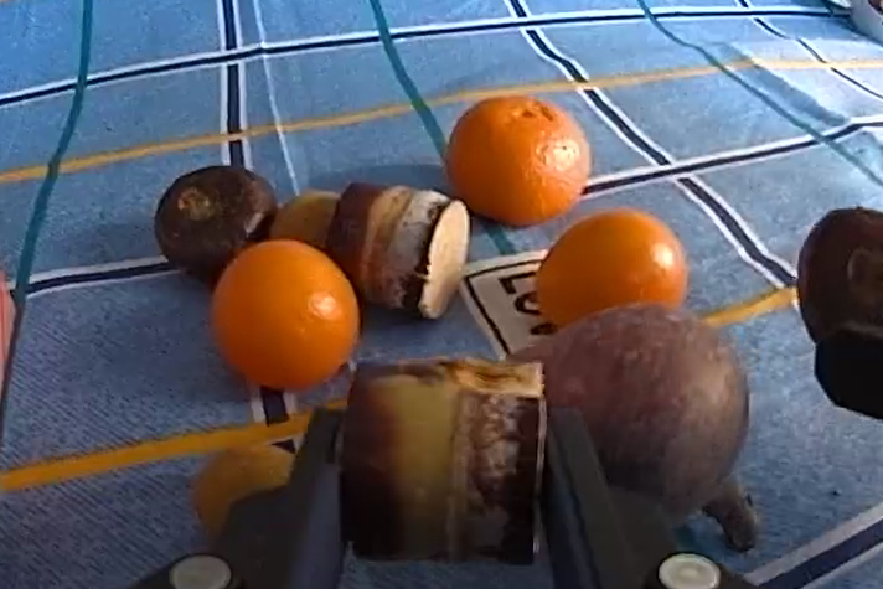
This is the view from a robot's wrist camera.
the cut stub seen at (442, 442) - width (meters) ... 0.029
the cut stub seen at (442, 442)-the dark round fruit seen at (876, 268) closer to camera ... cut stub
